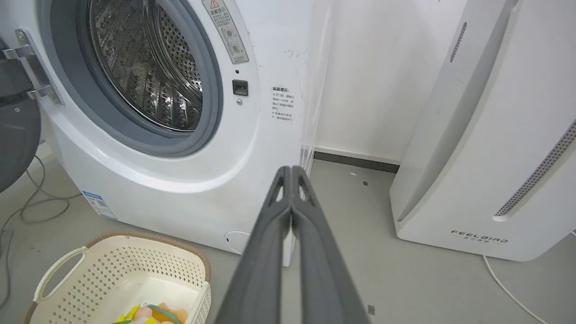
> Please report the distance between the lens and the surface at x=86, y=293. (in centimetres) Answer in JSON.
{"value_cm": 46.3}
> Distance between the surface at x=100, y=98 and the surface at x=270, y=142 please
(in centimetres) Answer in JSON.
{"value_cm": 39.7}
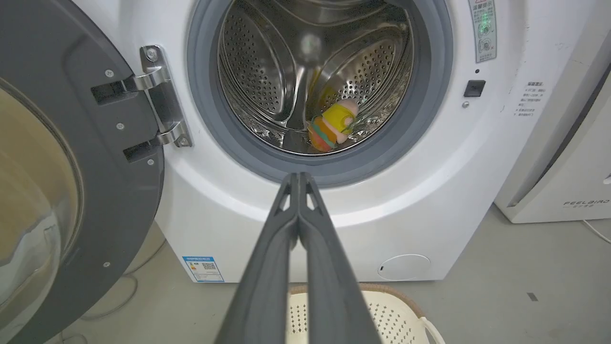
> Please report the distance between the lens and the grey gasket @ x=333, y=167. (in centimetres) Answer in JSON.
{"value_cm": 41.7}
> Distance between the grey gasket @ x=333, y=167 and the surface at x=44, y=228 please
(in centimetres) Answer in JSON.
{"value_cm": 36.2}
